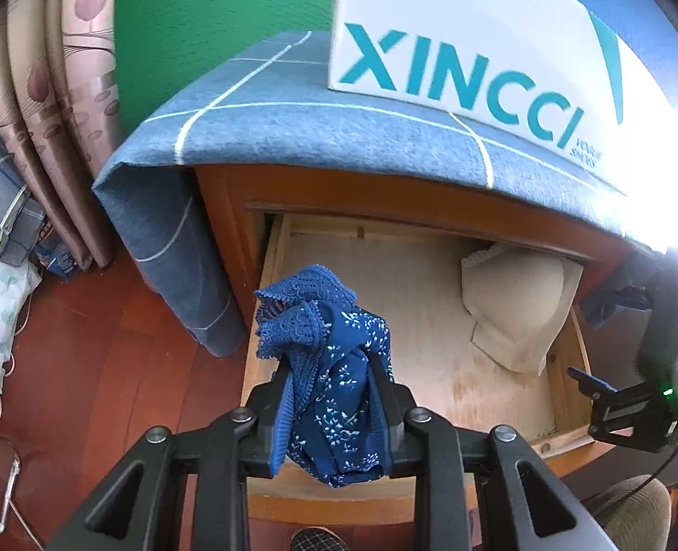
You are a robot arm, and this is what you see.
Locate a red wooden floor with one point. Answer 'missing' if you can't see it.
column 102, row 381
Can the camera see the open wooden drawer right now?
Yes.
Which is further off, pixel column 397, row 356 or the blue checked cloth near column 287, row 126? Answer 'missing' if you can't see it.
pixel column 397, row 356
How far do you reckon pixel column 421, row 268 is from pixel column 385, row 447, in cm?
31.3
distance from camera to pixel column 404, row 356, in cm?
28.9
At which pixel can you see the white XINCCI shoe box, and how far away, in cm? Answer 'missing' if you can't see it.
column 464, row 56, 11.0 centimetres
